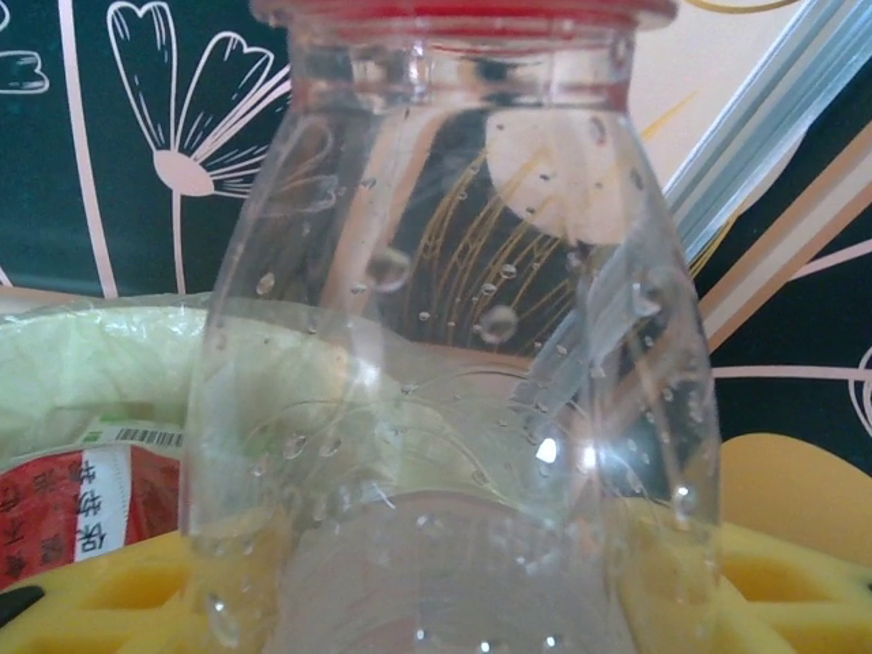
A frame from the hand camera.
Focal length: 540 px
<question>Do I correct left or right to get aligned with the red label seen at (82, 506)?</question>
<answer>left</answer>
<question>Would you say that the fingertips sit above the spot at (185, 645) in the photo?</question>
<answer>Yes.</answer>
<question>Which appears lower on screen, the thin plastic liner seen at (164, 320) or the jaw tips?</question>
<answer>The jaw tips.</answer>
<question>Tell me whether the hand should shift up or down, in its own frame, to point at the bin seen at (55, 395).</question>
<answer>down</answer>
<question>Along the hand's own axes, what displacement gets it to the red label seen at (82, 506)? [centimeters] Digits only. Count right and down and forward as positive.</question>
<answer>[-9.7, 3.3, 3.9]</answer>
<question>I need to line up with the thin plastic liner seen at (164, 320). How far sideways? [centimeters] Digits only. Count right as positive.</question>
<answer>-11.6</answer>
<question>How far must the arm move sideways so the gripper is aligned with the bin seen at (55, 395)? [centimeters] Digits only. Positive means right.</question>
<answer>-15.1</answer>
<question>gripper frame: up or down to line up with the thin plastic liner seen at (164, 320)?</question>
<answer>down</answer>
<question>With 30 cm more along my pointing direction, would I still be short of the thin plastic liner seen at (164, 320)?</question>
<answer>No.</answer>
